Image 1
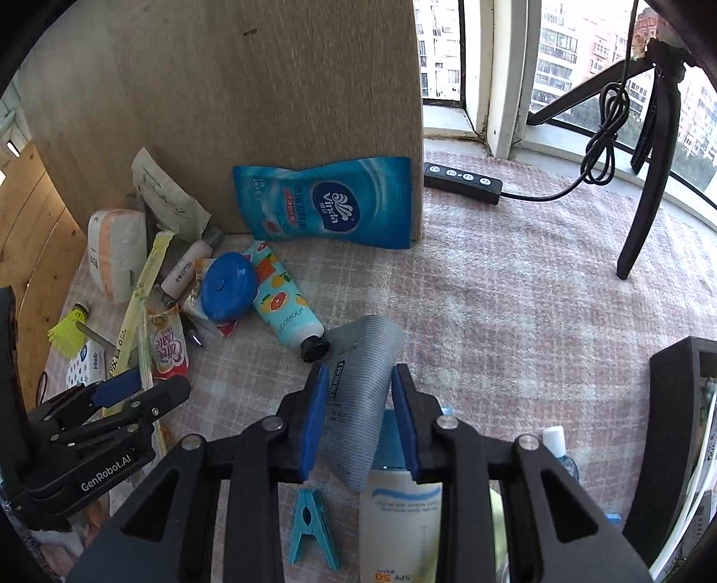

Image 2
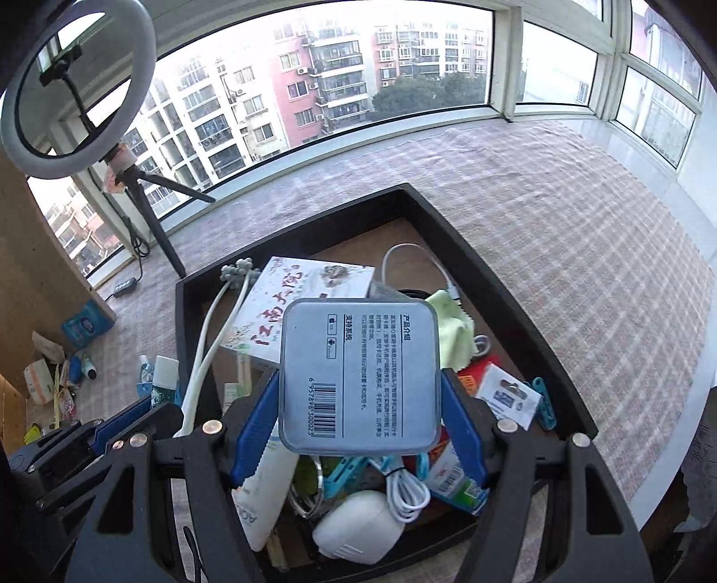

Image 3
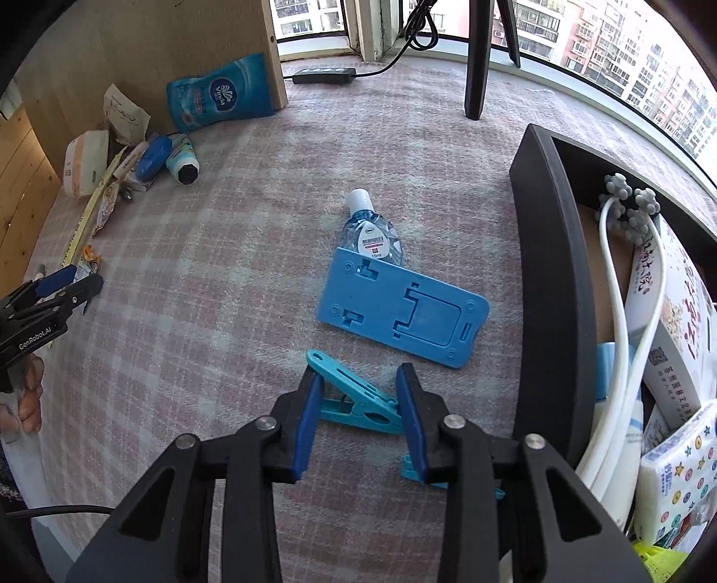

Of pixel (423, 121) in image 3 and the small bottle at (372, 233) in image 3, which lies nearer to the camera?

the small bottle at (372, 233) in image 3

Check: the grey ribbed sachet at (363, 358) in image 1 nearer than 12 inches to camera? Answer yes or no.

yes

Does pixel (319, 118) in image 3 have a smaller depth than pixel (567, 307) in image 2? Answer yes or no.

yes

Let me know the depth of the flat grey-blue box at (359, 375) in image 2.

4.3 inches

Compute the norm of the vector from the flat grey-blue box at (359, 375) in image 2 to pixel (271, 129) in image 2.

19.1 inches

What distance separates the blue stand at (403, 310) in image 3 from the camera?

4.9 inches

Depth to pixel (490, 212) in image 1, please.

7.3 inches

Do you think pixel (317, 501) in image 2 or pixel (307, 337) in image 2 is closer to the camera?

pixel (307, 337) in image 2

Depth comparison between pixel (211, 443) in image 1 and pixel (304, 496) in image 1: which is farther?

pixel (304, 496) in image 1

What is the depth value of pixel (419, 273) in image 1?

6.9 inches

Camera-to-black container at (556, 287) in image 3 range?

3.9 inches

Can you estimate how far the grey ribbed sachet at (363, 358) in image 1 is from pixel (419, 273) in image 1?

3.1 inches

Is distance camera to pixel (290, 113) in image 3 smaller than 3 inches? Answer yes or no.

no

